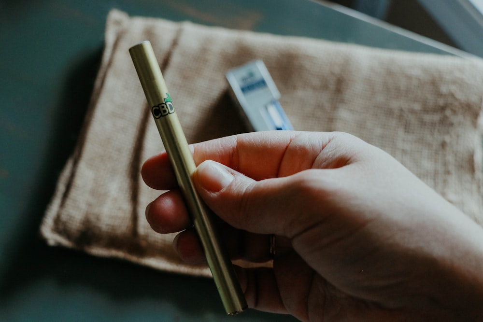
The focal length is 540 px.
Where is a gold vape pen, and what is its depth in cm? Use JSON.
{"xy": [185, 175], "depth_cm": 21.5}
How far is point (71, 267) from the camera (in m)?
0.259
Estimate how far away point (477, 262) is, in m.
0.204
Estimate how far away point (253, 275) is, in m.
0.253
